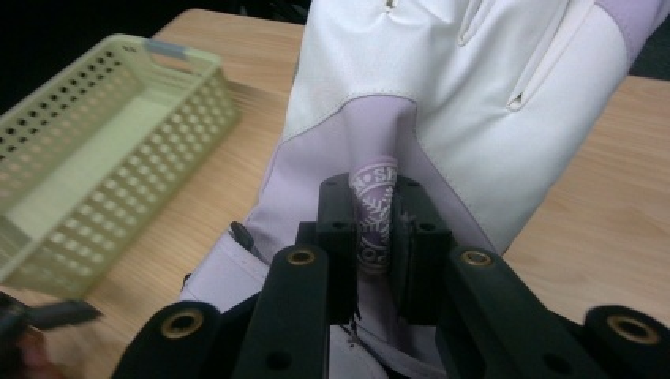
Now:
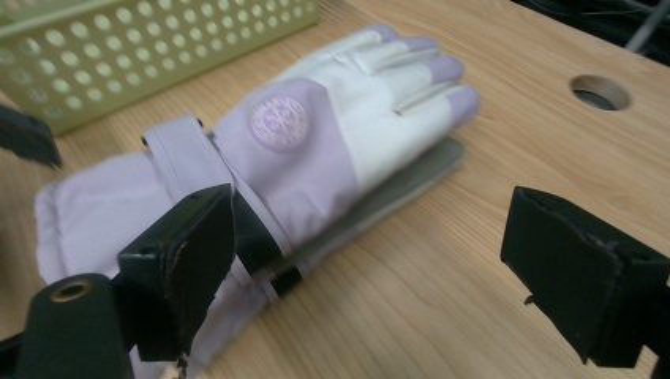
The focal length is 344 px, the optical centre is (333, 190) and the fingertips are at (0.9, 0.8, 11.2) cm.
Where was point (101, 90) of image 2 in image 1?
[101, 253]
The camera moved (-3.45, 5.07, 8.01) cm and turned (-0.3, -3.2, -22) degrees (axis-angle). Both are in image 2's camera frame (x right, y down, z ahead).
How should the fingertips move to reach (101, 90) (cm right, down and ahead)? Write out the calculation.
Match in image 1: (101, 253)
Lens distortion: small
Without the rotation = (101, 253) rotated by (0.3, 3.2, 22) degrees = (122, 164)
Disparity in y = 164 − 90 = 74 px
Pixels from centre = 164 − 190 = -26 px
Depth = (focal length × move down − pixels from centre × move ahead) / disparity = (344 × 5.07 − (-26) × 8.01) / 74 = (1744.08 − (-208.26)) / 74 = 1952.34 / 74 = 26.4 cm
Right of the camera ≈ -18.0 cm
Down from the camera ≈ -7.7 cm
From the fingertips = (right, down, depth) − fingertips = (-18.0, -7.7, 26.4) − (0.9, 0.8, 11.2) = (-18.9, -8.5, 15.2) cm
Between the fingers? no
